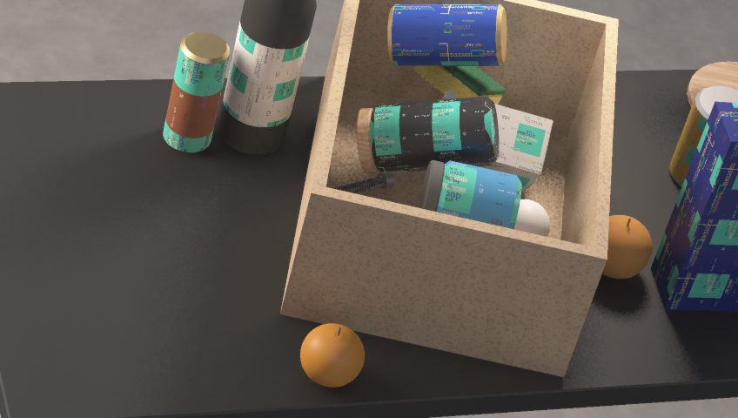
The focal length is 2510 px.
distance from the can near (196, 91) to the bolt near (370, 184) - 22 centimetres
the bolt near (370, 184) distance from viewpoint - 272 centimetres
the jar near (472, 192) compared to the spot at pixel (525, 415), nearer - the jar near (472, 192)
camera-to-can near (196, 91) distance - 266 centimetres
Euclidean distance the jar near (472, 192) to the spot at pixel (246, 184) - 28 centimetres
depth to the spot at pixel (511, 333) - 255 centimetres
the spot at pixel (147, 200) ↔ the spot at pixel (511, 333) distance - 42 centimetres
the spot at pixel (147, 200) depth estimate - 266 centimetres
